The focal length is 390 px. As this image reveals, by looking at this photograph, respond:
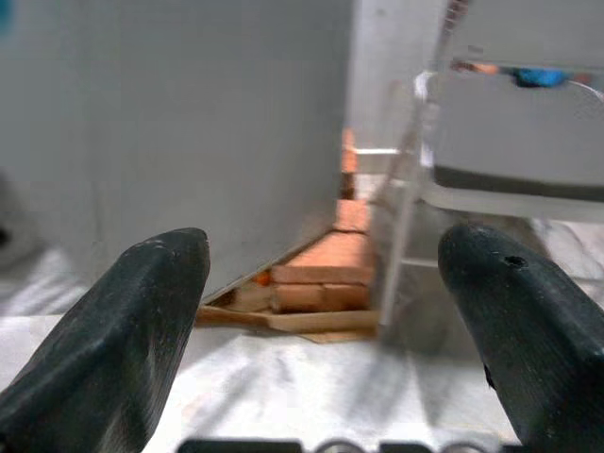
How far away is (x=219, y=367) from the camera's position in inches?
32.75

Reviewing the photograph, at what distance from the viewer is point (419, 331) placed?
874 millimetres

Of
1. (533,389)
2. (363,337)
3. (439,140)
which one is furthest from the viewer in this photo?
(363,337)

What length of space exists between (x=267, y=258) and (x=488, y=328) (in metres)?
0.72

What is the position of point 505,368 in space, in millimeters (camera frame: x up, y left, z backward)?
(-28, -40, -74)

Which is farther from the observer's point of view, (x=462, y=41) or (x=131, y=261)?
(x=462, y=41)

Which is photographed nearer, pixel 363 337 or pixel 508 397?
pixel 508 397

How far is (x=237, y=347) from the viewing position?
2.829 feet

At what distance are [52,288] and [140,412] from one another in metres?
1.11

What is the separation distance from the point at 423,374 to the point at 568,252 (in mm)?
561

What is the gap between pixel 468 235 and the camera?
0.09 meters

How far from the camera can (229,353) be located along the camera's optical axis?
85.4cm

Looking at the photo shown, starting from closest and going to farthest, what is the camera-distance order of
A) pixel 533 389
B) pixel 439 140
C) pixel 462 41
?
pixel 533 389 < pixel 462 41 < pixel 439 140

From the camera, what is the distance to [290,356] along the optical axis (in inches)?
33.23

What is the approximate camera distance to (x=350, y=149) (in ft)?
3.30

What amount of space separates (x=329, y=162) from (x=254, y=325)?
0.42m

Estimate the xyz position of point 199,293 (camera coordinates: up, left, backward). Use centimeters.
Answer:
(-1.8, 2.7, -9.7)

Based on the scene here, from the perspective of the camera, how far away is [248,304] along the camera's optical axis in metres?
0.91

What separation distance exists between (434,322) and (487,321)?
876mm

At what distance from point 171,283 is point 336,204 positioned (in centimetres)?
74.9

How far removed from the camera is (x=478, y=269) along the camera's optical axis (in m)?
0.08

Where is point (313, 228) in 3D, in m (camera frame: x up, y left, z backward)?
(-0.008, -0.022, -0.837)
